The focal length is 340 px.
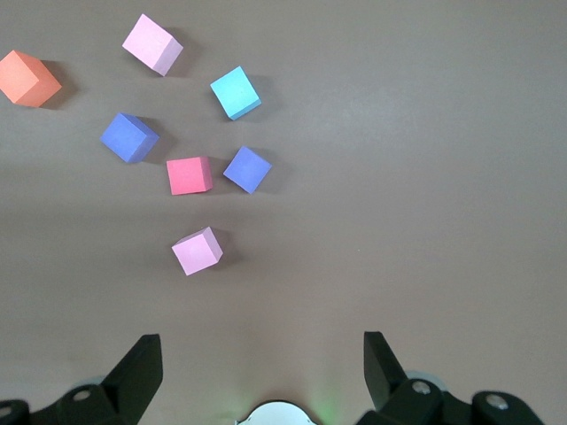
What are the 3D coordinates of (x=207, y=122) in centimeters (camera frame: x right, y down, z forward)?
(-14.3, -16.8, 62.8)

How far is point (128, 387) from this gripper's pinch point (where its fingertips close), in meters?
0.06

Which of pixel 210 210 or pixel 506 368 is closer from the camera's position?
pixel 210 210

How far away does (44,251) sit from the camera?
26.51 inches

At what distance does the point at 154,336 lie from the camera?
14.7 centimetres

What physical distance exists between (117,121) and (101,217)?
19.9 cm

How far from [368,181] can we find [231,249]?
292 millimetres

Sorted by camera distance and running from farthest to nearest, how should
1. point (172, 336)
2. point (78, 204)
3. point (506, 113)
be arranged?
point (172, 336) > point (78, 204) > point (506, 113)

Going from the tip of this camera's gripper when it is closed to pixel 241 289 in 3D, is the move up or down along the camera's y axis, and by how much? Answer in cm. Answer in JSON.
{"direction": "down", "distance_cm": 9.2}

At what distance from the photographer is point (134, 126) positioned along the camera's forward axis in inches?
22.57

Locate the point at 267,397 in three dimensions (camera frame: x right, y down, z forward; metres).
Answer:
(-0.037, 0.389, 0.723)

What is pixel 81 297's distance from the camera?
68.9 cm

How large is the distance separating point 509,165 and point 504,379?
1.459 feet

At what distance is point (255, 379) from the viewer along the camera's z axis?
0.72 meters

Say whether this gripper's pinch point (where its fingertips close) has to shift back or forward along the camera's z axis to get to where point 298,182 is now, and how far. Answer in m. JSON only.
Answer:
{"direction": "forward", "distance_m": 0.481}

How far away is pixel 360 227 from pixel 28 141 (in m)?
0.65

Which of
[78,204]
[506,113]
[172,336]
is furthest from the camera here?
[172,336]

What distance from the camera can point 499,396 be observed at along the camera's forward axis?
96mm

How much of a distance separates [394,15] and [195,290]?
0.63 metres

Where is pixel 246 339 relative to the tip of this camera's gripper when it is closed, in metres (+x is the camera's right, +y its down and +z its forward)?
(-0.069, 0.198, 0.537)

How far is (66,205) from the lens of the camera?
658mm

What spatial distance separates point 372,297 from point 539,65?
1.693ft

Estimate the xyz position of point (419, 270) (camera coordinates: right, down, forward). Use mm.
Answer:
(263, 111, 670)

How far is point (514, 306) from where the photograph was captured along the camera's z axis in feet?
2.23

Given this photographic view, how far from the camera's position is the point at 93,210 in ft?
2.16

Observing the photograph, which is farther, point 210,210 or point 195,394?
point 195,394
